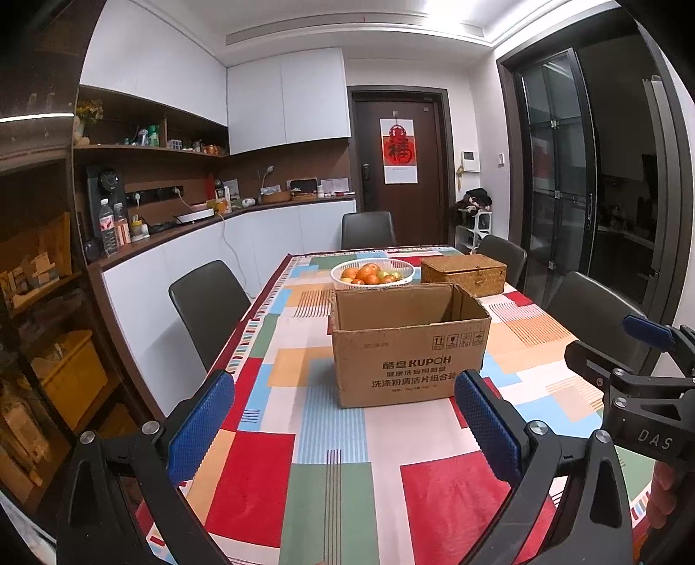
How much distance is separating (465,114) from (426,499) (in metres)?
2.793

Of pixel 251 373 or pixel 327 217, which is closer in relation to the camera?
pixel 251 373

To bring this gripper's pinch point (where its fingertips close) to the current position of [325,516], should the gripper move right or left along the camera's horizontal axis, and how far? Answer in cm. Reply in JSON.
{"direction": "left", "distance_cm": 2.3}

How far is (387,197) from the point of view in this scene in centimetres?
243.5

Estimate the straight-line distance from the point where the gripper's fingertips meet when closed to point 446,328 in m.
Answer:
0.245

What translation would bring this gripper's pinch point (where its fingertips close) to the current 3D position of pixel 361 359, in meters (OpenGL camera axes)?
(0.023, -0.051, -0.224)

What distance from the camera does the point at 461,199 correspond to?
224.3 centimetres

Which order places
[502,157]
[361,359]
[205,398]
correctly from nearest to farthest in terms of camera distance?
[205,398] → [361,359] → [502,157]

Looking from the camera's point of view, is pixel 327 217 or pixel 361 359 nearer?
pixel 361 359

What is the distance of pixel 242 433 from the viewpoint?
1.161 ft

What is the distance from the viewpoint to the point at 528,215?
1.621m

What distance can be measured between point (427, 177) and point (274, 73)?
5.648 feet

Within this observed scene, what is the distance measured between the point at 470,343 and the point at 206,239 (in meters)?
1.454

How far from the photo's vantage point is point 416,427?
0.350 meters

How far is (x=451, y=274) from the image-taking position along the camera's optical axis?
680mm

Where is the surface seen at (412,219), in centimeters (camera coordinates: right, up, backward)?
(67.1, 75.7, -251.9)

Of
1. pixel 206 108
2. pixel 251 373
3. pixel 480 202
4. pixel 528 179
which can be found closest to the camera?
pixel 251 373

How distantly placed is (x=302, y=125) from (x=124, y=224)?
60.38 inches

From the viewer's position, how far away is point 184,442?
66 mm

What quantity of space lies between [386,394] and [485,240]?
0.975 meters

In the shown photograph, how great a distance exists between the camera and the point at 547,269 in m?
1.502

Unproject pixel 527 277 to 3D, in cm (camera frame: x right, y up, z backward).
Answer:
(147.4, 14.5, -178.2)

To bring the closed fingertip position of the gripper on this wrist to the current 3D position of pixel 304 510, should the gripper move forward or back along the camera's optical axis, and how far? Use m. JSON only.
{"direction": "forward", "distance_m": 0.110}

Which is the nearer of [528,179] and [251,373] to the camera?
[251,373]

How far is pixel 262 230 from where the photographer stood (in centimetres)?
207.5

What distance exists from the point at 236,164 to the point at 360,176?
3.777 ft

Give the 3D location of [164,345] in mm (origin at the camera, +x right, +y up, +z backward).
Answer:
(-768, -210, -939)
